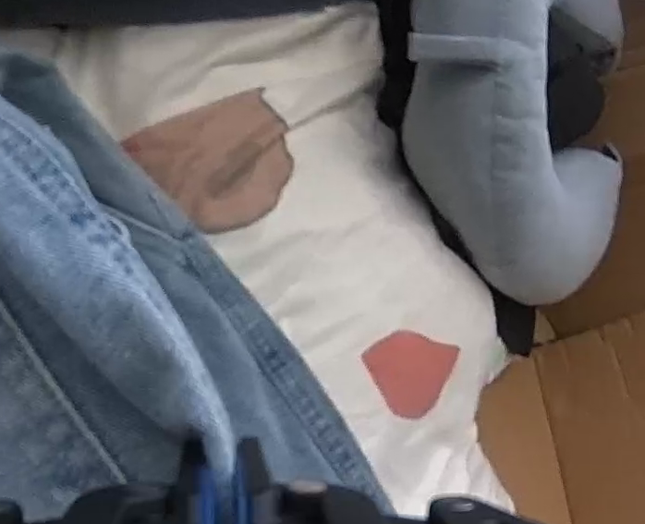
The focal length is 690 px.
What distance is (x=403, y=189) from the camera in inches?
16.71

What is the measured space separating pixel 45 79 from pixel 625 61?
0.479 m

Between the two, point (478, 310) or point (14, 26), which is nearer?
point (14, 26)

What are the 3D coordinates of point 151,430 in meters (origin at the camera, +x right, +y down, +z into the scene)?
(-0.035, 0.035, 0.135)

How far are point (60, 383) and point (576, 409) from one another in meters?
0.593

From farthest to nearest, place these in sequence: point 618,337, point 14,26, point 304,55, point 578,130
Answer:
point 618,337, point 578,130, point 304,55, point 14,26

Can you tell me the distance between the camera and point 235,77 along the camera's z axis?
1.222ft

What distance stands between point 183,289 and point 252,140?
9.9cm

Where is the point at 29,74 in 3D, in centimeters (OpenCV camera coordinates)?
(-13.7, -9.0, 28.9)

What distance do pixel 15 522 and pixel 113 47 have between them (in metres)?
0.318

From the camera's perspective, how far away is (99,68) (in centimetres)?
34.6

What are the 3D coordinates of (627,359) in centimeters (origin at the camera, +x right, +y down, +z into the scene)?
(29.5, 9.0, 59.3)

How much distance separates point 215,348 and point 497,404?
0.345 metres

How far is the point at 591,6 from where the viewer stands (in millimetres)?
467

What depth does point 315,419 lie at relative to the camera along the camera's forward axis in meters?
0.343

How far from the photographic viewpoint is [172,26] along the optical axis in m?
0.359

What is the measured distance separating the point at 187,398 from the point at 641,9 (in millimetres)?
557

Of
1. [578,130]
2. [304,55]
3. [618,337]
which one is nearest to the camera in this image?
[304,55]

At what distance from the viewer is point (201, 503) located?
0.333 feet

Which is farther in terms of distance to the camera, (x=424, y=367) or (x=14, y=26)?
(x=424, y=367)

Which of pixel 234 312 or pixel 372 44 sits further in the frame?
pixel 372 44

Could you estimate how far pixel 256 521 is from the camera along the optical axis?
0.098 m

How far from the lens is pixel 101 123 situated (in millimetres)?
316
